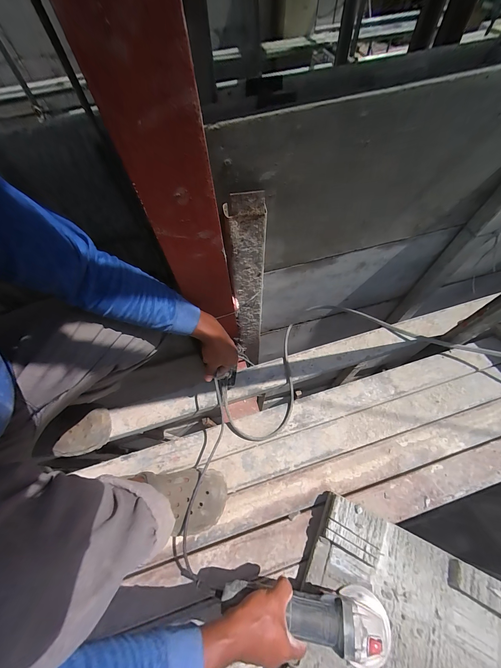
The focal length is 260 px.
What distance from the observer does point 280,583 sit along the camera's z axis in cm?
42.4

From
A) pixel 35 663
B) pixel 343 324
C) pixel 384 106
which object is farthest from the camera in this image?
pixel 343 324

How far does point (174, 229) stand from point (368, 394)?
2.001 feet

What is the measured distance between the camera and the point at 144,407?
0.695 metres

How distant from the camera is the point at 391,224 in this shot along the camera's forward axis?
644 mm

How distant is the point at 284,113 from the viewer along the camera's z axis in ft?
1.265

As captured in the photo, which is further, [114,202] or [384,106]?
[114,202]

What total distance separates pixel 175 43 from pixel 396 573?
0.855 metres

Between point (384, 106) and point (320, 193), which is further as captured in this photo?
point (320, 193)

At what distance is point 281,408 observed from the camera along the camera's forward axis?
678 millimetres

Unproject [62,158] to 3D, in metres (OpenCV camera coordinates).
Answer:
(-0.330, -0.307, 0.447)

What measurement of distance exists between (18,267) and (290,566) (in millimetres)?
697

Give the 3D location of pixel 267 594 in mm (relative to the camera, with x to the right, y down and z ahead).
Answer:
(27, 410, 403)

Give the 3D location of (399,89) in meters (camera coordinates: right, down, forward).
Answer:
(0.229, -0.373, 0.391)

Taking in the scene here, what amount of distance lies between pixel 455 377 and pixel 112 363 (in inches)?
33.48

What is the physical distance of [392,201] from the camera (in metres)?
0.586

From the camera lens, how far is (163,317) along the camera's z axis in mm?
458

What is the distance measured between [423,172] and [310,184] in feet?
0.838

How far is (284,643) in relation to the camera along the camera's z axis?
1.239 ft

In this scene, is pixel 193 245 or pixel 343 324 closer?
pixel 193 245

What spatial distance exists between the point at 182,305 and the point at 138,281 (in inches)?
3.31

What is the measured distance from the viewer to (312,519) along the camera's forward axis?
0.563m

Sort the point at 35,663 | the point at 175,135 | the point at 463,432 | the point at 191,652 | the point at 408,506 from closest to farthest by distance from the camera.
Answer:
the point at 35,663, the point at 175,135, the point at 191,652, the point at 408,506, the point at 463,432
